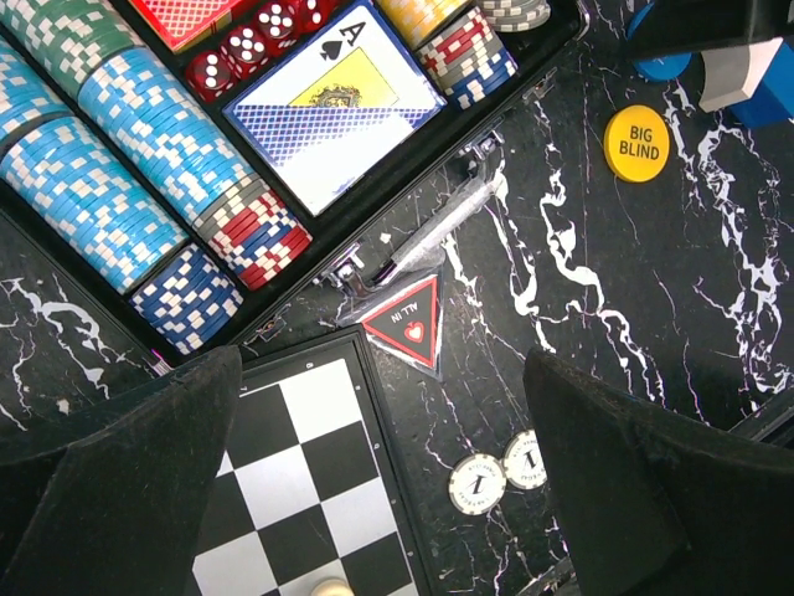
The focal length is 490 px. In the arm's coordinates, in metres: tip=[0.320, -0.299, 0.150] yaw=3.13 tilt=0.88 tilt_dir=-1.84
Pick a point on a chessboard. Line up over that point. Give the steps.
Chessboard: pixel (310, 508)
Going straight down, the gripper lands at: (313, 326)
Error right in the image ≈ -0.004 m
Error up in the image ≈ -0.097 m
Image right, in the arm's axes = (cos(yaw), sin(yaw)) = (cos(3.13), sin(3.13)) = (-1.000, 0.012)
Image up, in the arm's axes = (-sin(yaw), cos(yaw)) = (-0.012, -1.000)
Move = error right × image right + error up × image up = -0.004 × (-1.000, 0.012) + (-0.097) × (-0.012, -1.000) = (0.005, 0.097) m
Goal = tip + move = (0.320, -0.299) + (0.005, 0.097) = (0.325, -0.202) m
Distance to move = √(0.005² + 0.097²) = 0.097 m
Lined up before the move (within 0.02 m)? 0.097 ≥ 0.02, so no
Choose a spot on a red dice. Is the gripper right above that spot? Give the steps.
Red dice: pixel (211, 75)
Going straight down, the gripper lands at: (313, 326)
Error right in the image ≈ -0.053 m
Error up in the image ≈ 0.120 m
Image right, in the arm's axes = (cos(yaw), sin(yaw)) = (cos(3.13), sin(3.13)) = (-1.000, 0.012)
Image up, in the arm's axes = (-sin(yaw), cos(yaw)) = (-0.012, -1.000)
Move = error right × image right + error up × image up = -0.053 × (-1.000, 0.012) + 0.120 × (-0.012, -1.000) = (0.052, -0.121) m
Goal = tip + move = (0.320, -0.299) + (0.052, -0.121) = (0.372, -0.420) m
Distance to move = √(0.052² + (-0.121)²) = 0.132 m
Lined up (within 0.02 m)? 0.132 ≥ 0.02, so no
